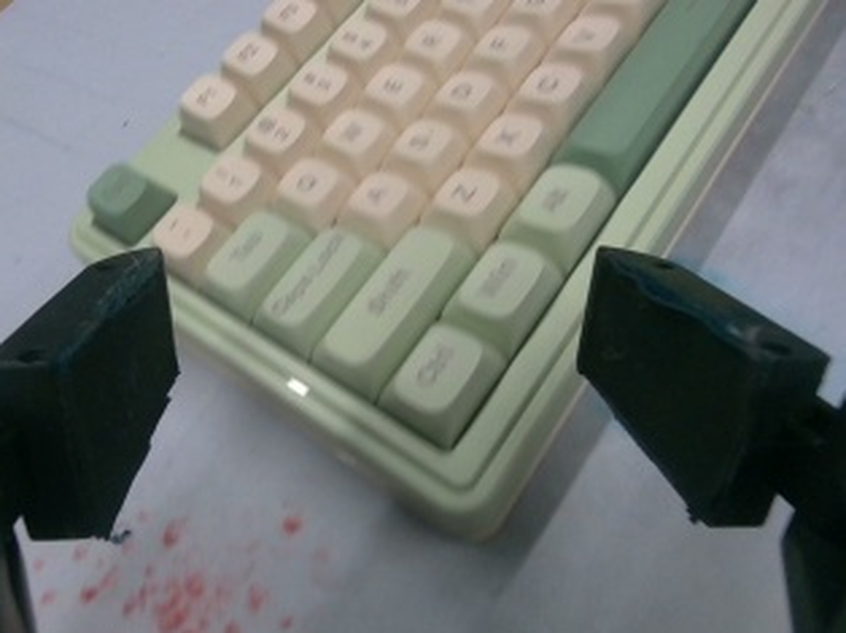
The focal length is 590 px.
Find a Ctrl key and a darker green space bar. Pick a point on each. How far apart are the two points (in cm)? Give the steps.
Ctrl key: at (127, 200), depth ≈ 15.7 cm
Darker green space bar: at (618, 130), depth ≈ 13.2 cm
Offset in the image plane ≈ 12.1 cm
Depth offset = 15.7 - 13.2 = 2.5 cm
Distance = √(offset in the image plane² + depth offset²) = √(12.1² + 2.5²) = 12.4 cm
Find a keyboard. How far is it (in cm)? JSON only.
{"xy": [381, 187], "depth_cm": 14.2}
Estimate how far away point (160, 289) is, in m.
0.099
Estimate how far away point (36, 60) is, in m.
0.294
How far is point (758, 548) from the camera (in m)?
0.110
